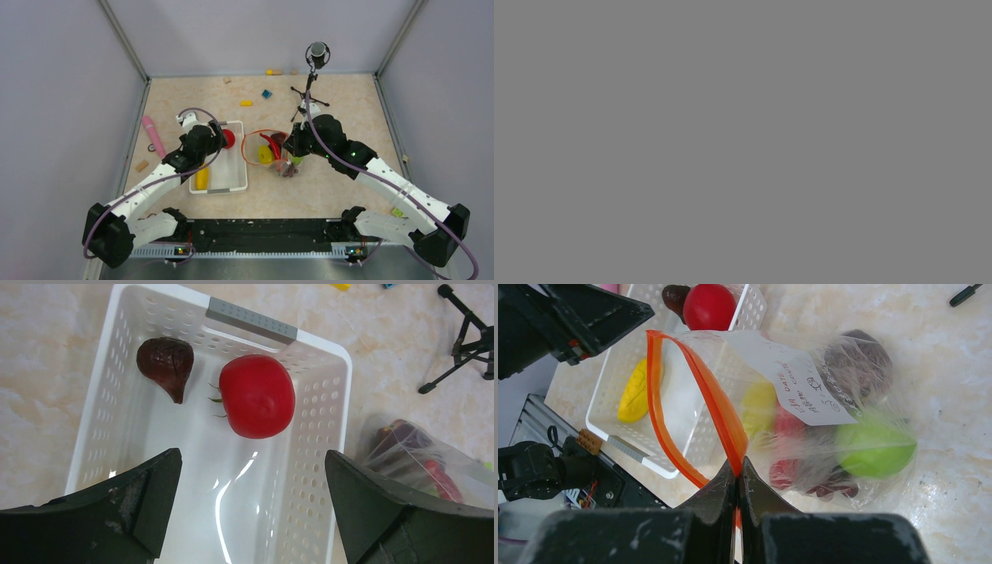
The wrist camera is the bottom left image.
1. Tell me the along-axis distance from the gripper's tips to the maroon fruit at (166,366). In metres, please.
0.095
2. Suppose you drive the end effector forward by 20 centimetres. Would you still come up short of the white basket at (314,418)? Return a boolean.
false
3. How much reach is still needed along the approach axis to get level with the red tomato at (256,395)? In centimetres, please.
7.6
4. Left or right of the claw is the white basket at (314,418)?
right
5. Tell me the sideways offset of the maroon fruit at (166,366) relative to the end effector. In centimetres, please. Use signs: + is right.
-7.3
